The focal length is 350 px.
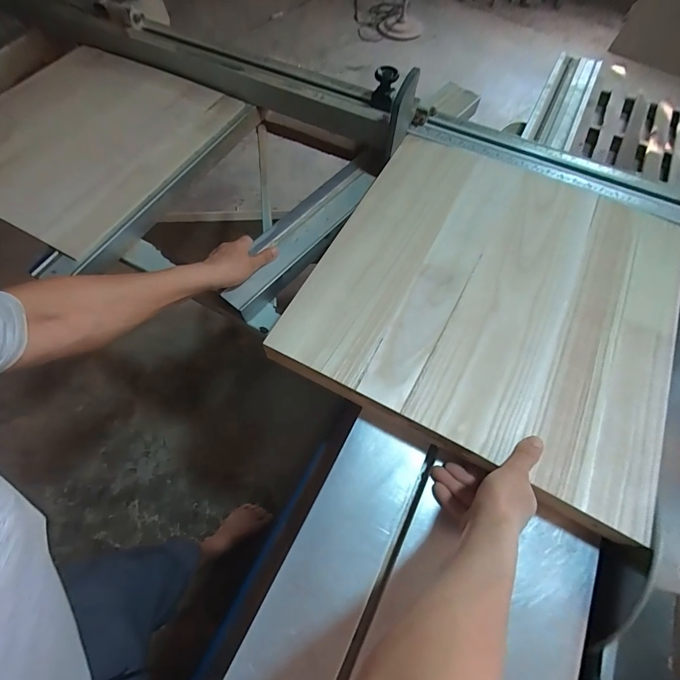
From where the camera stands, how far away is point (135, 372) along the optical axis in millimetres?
1415

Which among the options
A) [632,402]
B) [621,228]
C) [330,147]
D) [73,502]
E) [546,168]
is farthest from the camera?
[73,502]

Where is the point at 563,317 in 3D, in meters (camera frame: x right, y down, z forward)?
(0.344, -0.036, 0.544)

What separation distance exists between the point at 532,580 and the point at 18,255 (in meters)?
1.02

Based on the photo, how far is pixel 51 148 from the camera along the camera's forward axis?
2.993ft

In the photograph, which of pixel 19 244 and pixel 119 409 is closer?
pixel 19 244

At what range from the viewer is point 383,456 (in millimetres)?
511

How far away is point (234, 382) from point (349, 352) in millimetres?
1073

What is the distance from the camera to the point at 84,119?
946mm

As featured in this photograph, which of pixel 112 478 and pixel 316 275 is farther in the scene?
pixel 112 478

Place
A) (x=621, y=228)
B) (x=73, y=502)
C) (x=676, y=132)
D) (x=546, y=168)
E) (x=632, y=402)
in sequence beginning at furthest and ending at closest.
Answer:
(x=676, y=132), (x=73, y=502), (x=546, y=168), (x=621, y=228), (x=632, y=402)

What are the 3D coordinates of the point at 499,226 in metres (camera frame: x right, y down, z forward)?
(0.282, -0.203, 0.618)

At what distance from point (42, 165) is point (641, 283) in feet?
4.58

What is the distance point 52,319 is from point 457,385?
51.0cm

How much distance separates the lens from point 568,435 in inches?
18.58

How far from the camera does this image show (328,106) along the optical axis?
0.81 m

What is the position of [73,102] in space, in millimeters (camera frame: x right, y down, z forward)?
(-775, -692, 964)

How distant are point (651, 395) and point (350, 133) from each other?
31.04 inches

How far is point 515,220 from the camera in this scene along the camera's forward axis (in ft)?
2.05

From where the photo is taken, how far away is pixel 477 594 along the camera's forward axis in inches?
11.47

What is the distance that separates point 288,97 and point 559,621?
3.696ft

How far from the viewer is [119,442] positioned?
132.0cm

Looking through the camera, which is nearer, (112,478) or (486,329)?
(486,329)
